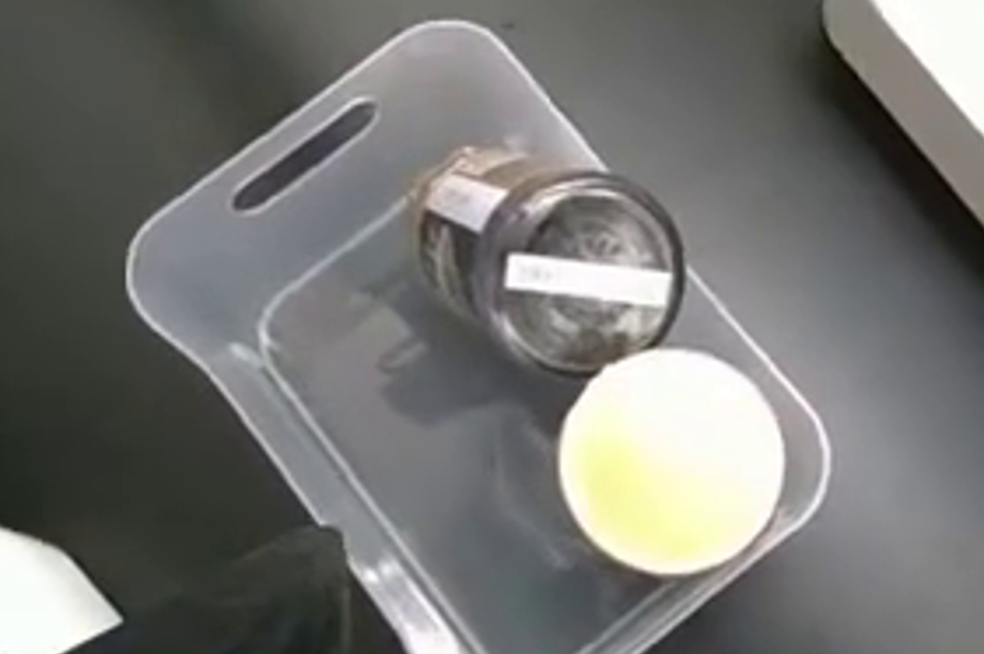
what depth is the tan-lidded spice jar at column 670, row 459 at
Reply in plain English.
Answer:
The tan-lidded spice jar at column 670, row 459 lies at roughly 11.4 in from the camera.
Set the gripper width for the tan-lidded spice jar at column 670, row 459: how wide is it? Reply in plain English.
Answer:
Width-wise, the tan-lidded spice jar at column 670, row 459 comes in at 2.3 in.
